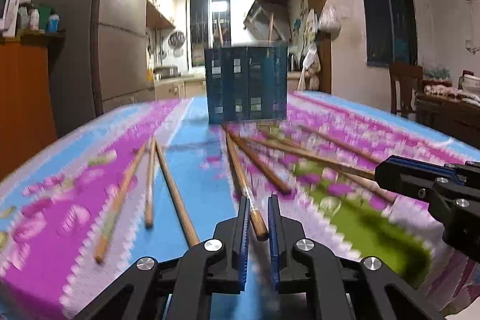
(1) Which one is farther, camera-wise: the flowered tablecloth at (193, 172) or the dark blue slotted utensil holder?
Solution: The dark blue slotted utensil holder
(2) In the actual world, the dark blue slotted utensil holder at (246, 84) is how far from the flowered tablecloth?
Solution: About 0.203m
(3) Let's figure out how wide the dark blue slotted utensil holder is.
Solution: About 0.142m
